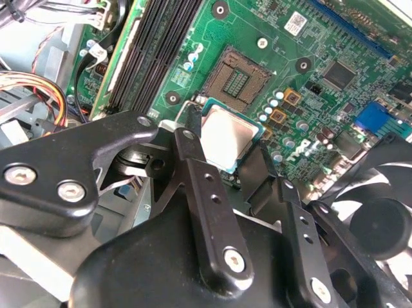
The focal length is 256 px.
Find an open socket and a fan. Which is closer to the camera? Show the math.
Open socket: pixel (237, 78), depth ≈ 20.0 cm
Fan: pixel (379, 219), depth ≈ 14.5 cm
Depths: 14.5 < 20.0
Answer: fan
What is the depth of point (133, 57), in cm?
18.9
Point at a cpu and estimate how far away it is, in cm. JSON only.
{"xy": [226, 131], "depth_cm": 14.5}
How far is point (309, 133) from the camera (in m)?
0.22
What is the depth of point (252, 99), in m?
0.21
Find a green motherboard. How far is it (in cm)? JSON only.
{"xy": [322, 38], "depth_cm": 18.6}
